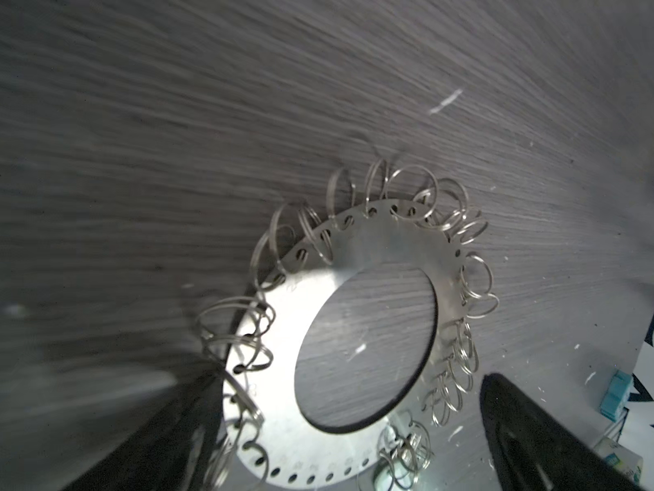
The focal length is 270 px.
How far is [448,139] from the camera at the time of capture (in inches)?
4.98

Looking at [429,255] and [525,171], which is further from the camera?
[525,171]

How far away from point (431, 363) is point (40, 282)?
172 millimetres

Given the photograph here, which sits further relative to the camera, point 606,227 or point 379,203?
point 606,227

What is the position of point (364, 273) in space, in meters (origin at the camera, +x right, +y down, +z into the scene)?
(0.018, 0.012, 0.124)

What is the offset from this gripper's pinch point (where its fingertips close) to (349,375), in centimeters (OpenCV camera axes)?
(0.5, 1.2, 4.0)

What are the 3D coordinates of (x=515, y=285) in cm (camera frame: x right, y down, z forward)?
(13.9, 2.7, 19.2)

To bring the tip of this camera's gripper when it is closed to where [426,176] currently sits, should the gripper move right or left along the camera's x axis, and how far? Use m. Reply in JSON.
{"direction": "right", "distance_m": 0.041}

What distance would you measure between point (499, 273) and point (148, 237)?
0.19 meters

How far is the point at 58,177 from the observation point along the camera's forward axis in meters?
0.07

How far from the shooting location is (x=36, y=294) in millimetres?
76

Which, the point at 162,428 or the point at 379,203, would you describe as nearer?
the point at 162,428

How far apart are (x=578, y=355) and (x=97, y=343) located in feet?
1.43

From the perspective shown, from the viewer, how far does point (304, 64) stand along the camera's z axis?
89 millimetres

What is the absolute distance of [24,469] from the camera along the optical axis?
86 mm

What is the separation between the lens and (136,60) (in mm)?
72

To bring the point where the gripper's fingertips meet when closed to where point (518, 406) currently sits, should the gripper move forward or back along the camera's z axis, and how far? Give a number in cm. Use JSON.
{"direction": "back", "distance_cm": 2.2}

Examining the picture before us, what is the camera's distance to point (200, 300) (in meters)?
0.09

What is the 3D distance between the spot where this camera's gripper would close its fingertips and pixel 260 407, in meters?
0.04

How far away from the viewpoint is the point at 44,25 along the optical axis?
0.06m

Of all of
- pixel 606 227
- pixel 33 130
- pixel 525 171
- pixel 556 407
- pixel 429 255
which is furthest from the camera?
pixel 556 407

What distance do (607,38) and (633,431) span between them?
77.5 centimetres

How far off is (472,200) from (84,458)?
184mm

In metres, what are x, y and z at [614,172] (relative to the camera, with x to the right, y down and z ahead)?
(0.269, -0.063, 0.232)

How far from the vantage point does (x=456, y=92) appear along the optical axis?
12.1 cm

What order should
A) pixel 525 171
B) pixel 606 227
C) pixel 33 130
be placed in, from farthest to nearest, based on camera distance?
pixel 606 227
pixel 525 171
pixel 33 130

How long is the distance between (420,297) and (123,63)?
143 millimetres
